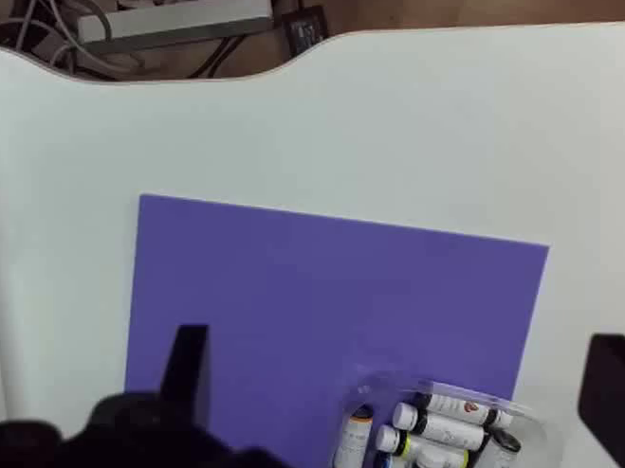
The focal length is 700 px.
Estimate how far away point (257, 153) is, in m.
0.529
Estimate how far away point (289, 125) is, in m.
0.523
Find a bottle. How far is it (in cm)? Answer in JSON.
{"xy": [441, 429], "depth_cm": 57.0}
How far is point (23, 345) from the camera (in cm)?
57.7
